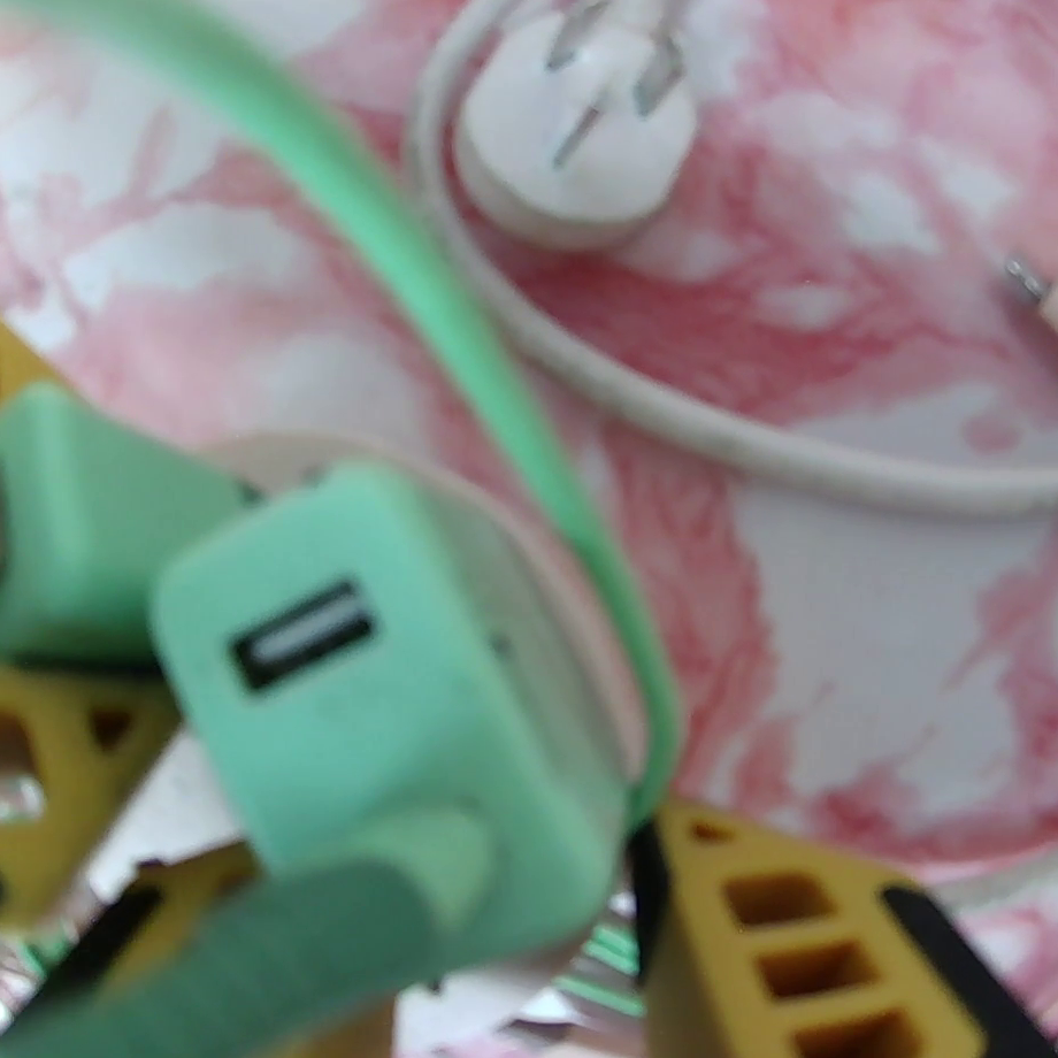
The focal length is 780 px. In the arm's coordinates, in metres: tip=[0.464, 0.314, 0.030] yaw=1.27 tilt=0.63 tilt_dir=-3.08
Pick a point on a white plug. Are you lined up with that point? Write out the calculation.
White plug: pixel (575, 125)
Going straight down, the gripper lands at: (583, 774)
Offset right in the picture ≈ 0.006 m
Offset up in the picture ≈ 0.098 m
Picture right, in the arm's axes = (cos(yaw), sin(yaw)) = (cos(1.27), sin(1.27)) = (0.296, 0.955)
Picture up, in the arm's axes = (-sin(yaw), cos(yaw)) = (-0.955, 0.296)
Move = offset right · picture right + offset up · picture up = 0.006 · (0.296, 0.955) + 0.098 · (-0.955, 0.296) = (-0.092, 0.035) m
New position = tip + move = (0.464, 0.314) + (-0.092, 0.035) = (0.372, 0.349) m
Distance to move = √((-0.092)² + 0.035²) = 0.098 m
Lined up (within 0.02 m)? 0.098 ≥ 0.02, so no
